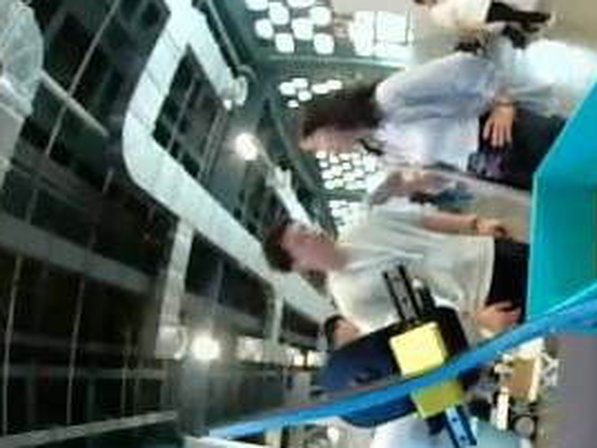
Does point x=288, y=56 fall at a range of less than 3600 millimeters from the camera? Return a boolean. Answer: false
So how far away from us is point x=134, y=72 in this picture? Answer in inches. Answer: 211.1 inches
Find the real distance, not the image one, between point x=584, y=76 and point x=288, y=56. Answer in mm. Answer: 5291 millimeters
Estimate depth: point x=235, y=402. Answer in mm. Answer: 7504 millimeters
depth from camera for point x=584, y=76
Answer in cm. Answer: 309.2 centimeters
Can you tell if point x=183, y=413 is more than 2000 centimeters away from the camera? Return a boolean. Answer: false
